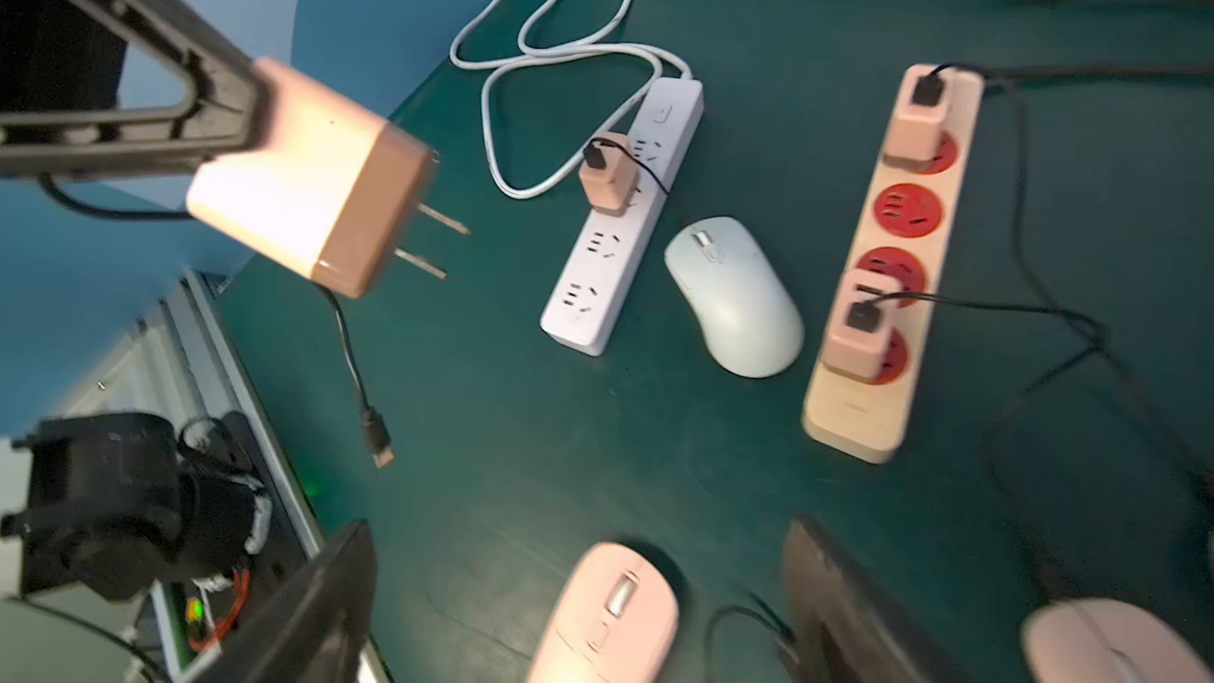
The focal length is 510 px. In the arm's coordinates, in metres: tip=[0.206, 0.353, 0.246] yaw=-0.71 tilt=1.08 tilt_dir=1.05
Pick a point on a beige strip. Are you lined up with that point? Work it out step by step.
Beige strip: at (855, 425)
Spot straight below the gripper: (708, 612)
Error right in the picture: about 0.093 m
Error up in the picture: about 0.080 m
Picture right, in the arm's axes = (cos(yaw), sin(yaw)) = (cos(-0.71), sin(-0.71)) = (0.758, -0.652)
Picture up, in the arm's axes = (-sin(yaw), cos(yaw)) = (0.652, 0.758)
Move = error right * picture right + error up * picture up = 0.093 * (0.758, -0.652) + 0.080 * (0.652, 0.758) = (0.123, 0.000) m
New position = tip + move = (0.206, 0.353) + (0.123, 0.000) = (0.329, 0.353) m
Distance to move = sqrt(0.123^2 + 0.000^2) = 0.123 m
Lined up (within 0.02 m)? 0.123 >= 0.02, so no
